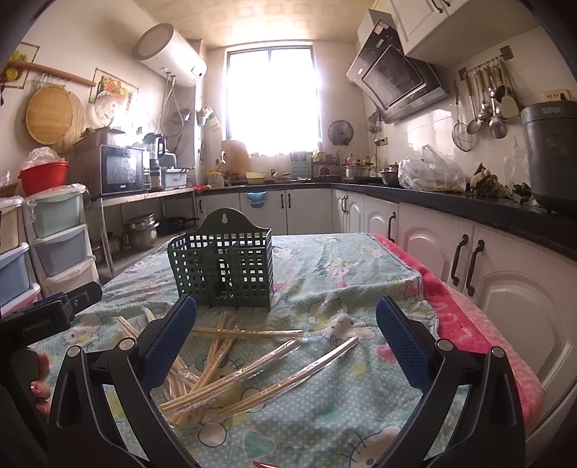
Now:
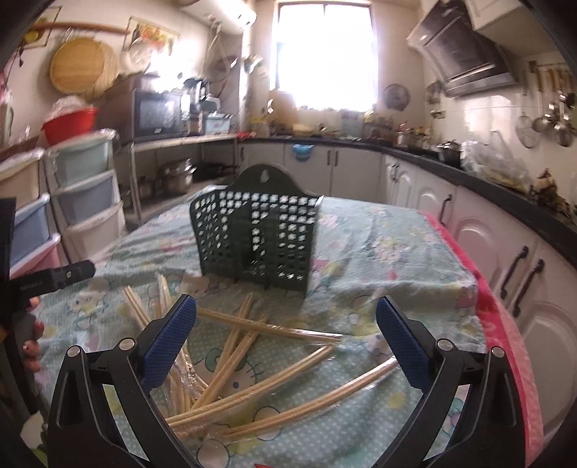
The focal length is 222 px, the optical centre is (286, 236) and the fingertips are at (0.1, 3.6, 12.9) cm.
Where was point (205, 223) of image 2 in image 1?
[180, 261]
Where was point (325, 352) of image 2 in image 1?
[291, 343]
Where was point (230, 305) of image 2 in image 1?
[209, 323]
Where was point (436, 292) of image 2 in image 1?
[382, 288]
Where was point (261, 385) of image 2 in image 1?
[243, 370]
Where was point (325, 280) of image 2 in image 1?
[283, 295]
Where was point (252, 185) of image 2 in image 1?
[215, 227]
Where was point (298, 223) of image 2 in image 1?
[255, 253]
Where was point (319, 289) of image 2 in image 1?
[280, 302]
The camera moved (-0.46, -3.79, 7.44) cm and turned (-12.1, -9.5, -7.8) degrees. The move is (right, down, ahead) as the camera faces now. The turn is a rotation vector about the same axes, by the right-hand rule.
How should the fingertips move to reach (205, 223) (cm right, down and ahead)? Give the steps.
Same point in image 1: (180, 261)
Lens distortion: too large to triangulate
Depth ~ 29.5 cm
Right of the camera ~ -11.4 cm
Down from the camera ~ -1.9 cm
Offset = (right, down, depth) - fingertips = (-11.4, -1.9, 29.5) - (0.1, 3.6, 12.9) = (-11.5, -5.5, 16.6) cm
Between the fingers? no
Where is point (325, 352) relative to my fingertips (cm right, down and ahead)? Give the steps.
Same point in image 1: (291, 343)
Lens distortion: large, but it has little effect on this depth
With the camera's turn undone = (291, 343) rotated by (12.1, 9.5, 7.8) degrees = (316, 293)
Shift in y = 293 - 352 = -59 px
Pixels from centre = 293 - 236 = 57 px
Depth = (focal length * move down - pixels from centre * move ahead) / shift = (222 * (-3.79) - 57 * 7.44) / (-59) = (-841.38 - 424.08) / (-59) = -1265.46 / (-59) = 21.4 cm
Right of the camera ~ 4.2 cm
Down from the camera ~ 12.5 cm
Offset = (right, down, depth) - fingertips = (4.2, 12.5, 21.4) - (0.1, 3.6, 12.9) = (4.1, 8.9, 8.5) cm
Between the fingers? no
